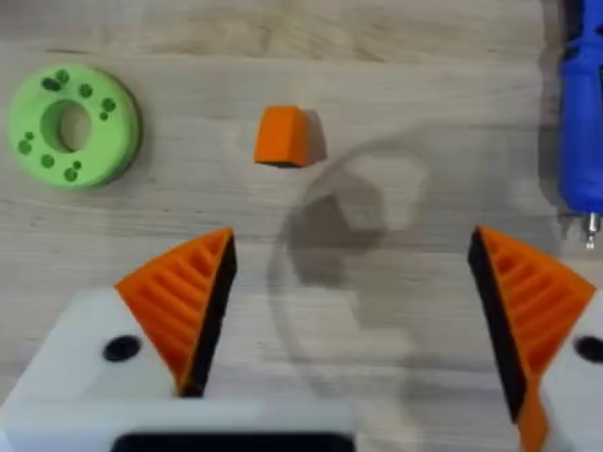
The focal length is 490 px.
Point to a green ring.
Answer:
(74, 126)

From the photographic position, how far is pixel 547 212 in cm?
34.8

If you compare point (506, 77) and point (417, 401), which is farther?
point (417, 401)

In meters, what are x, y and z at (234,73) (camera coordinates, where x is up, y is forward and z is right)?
(0.113, 0.368, -0.049)

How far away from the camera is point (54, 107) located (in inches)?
14.58

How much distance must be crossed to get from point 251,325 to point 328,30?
8.96 inches

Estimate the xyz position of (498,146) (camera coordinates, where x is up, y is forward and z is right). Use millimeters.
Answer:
(58, 348, 144)

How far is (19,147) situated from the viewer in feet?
1.22

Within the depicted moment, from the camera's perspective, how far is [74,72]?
36.1 cm

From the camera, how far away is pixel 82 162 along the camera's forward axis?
367mm

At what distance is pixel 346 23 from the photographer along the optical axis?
355 millimetres

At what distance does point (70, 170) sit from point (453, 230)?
0.922 feet

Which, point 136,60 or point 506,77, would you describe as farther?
point 136,60

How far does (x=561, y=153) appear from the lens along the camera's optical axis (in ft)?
1.05

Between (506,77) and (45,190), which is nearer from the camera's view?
(506,77)

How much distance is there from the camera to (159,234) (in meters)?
0.39

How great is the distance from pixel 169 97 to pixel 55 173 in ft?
0.32

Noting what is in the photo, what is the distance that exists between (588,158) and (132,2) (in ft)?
1.11
